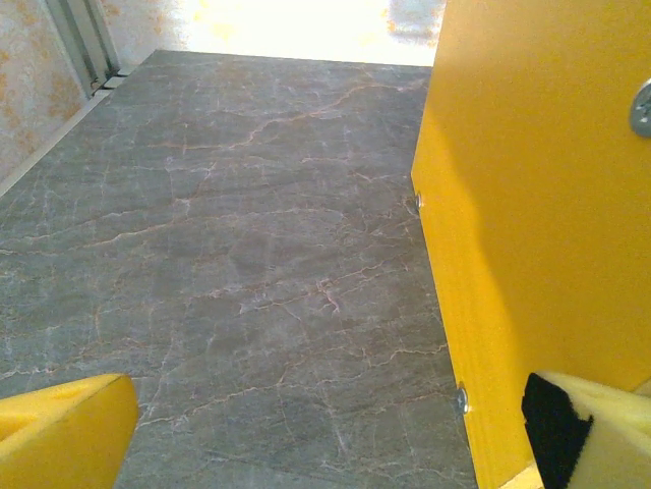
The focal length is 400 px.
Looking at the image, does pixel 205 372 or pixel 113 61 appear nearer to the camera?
pixel 205 372

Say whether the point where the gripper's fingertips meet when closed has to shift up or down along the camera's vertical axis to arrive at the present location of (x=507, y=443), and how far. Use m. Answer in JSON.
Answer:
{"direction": "down", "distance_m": 0.029}

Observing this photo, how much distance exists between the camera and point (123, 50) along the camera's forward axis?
0.434 metres

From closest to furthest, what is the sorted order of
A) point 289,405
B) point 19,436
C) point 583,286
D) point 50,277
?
point 19,436
point 583,286
point 289,405
point 50,277

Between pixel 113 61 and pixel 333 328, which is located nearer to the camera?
pixel 333 328

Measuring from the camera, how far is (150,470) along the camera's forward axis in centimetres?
15.3

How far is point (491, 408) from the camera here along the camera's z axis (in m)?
0.141

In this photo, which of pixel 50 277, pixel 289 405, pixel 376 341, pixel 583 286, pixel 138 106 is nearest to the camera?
pixel 583 286

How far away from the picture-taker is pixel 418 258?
22.9 cm

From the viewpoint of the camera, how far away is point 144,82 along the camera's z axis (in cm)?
37.8

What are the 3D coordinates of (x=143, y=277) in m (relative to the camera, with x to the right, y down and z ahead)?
(-0.096, 0.017, 0.217)

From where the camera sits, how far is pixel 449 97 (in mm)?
197

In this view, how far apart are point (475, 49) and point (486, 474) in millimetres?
165

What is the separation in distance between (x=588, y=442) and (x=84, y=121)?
37.8 centimetres

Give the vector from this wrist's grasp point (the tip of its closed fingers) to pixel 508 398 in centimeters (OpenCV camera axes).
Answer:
(6.0, 1.5, 3.5)

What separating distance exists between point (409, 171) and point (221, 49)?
0.269 m

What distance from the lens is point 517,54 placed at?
0.128 m

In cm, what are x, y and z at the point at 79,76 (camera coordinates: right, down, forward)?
(-25.4, -17.8, 41.8)

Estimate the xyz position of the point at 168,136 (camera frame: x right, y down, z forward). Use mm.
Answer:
(-120, -86, 314)

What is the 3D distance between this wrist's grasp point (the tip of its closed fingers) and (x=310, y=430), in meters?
0.082

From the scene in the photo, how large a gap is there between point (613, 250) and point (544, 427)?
40mm

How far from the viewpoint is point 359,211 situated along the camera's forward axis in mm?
256

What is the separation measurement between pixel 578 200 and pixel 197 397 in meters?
0.158

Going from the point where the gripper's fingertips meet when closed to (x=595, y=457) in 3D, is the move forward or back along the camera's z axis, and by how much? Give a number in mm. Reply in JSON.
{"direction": "back", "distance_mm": 25}

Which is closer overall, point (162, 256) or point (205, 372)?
point (205, 372)

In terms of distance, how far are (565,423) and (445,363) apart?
0.111m

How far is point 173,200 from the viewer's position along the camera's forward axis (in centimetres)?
26.1
